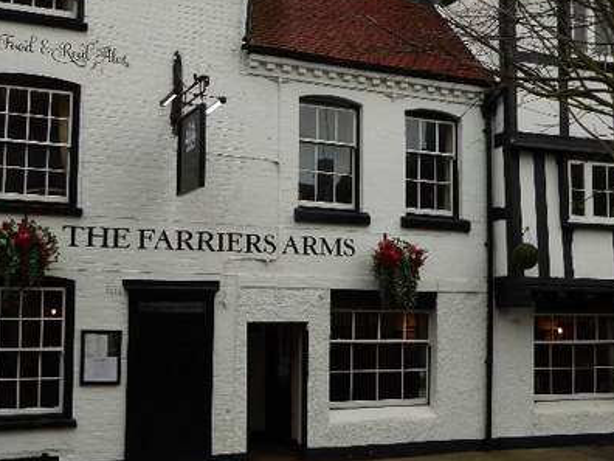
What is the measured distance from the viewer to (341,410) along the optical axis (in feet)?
43.9

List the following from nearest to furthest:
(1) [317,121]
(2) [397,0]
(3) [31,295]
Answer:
(3) [31,295], (1) [317,121], (2) [397,0]

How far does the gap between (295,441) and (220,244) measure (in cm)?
359

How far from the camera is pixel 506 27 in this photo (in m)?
11.0

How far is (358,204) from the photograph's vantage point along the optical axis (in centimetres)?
1369

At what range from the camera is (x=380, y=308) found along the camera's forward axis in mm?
13514

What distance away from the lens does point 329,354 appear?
13.3m

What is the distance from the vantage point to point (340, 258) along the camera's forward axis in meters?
13.4

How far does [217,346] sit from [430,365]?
3900 mm

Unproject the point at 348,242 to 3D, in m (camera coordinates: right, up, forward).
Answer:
(0.68, -0.21, 13.45)

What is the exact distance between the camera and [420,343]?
14.1 metres

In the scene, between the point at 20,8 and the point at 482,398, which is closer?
the point at 20,8

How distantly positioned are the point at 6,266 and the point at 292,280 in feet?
14.3

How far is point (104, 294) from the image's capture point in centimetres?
1180

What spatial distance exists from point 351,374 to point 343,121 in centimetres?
427

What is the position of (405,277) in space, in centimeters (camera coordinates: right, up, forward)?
(161, -76, 1328)

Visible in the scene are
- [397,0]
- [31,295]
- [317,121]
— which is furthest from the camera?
[397,0]

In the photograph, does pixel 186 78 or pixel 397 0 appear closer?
pixel 186 78

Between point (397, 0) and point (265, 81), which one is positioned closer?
point (265, 81)

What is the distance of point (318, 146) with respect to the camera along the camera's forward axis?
13675 millimetres

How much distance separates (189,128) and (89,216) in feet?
6.42

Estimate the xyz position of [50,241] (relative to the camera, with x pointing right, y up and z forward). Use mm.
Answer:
(-3519, -152, 11237)

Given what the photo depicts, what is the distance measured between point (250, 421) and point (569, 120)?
791cm
